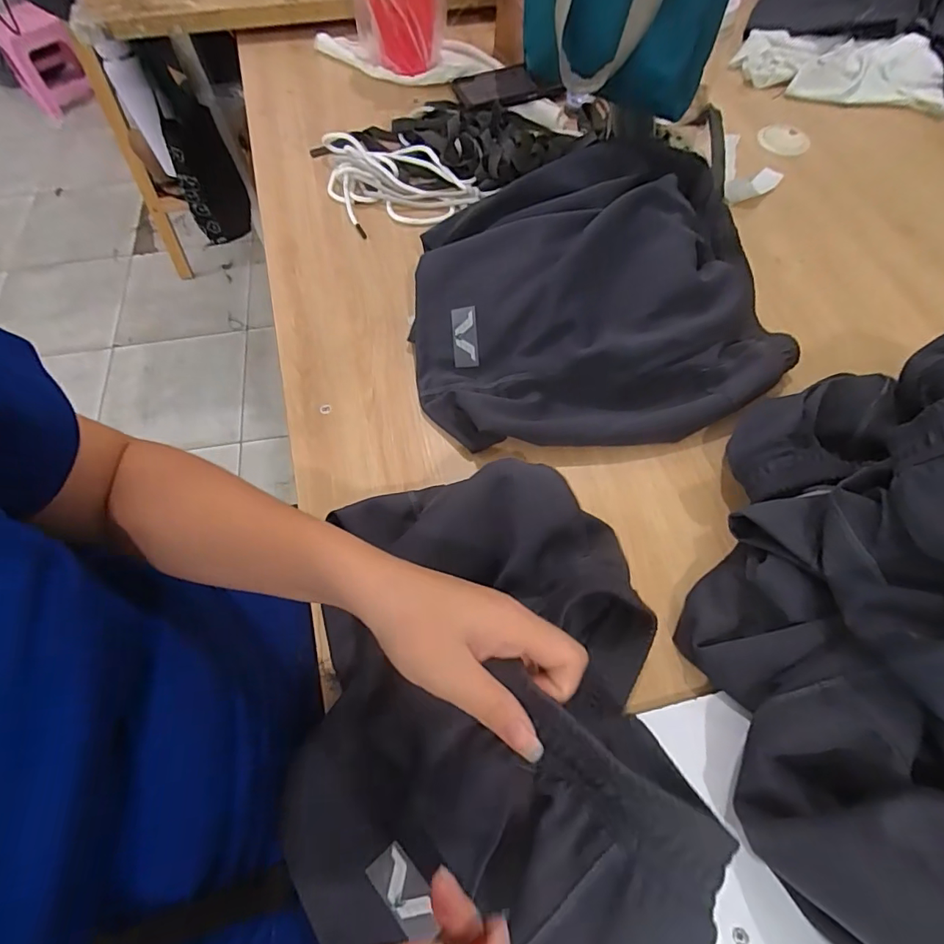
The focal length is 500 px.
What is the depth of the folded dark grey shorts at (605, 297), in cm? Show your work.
Edges: (409, 343), (799, 346)
Real size ≈ 38.9 cm
Apparent size = √((799 − 409)² + (346 − 343)²) = 390 px
Depth = focal length × real size ÷ apparent size = 500 × 38.9 ÷ 390 = 49.9 cm
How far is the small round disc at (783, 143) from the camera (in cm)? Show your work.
Edges: (757, 134), (809, 147)
Real size ≈ 7.3 cm
Apparent size = √((809 − 757)² + (147 − 134)²) = 54 px
Depth = focal length × real size ÷ apparent size = 500 × 7.3 ÷ 54 = 67.6 cm
